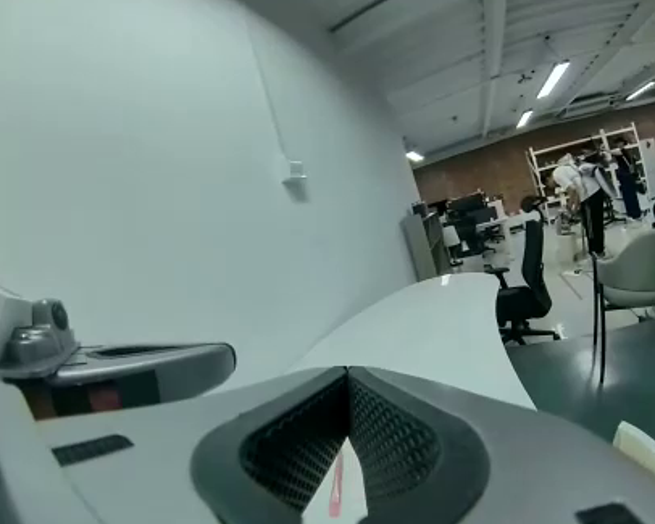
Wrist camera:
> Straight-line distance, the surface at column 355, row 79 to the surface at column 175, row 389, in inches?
82.3 inches.
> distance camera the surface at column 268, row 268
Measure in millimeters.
689 millimeters.
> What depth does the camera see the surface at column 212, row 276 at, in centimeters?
55.0 centimeters.
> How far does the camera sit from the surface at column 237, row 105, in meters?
0.673 meters.
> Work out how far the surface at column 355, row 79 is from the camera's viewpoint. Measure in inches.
62.3 inches.
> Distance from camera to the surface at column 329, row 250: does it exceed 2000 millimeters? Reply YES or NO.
NO.
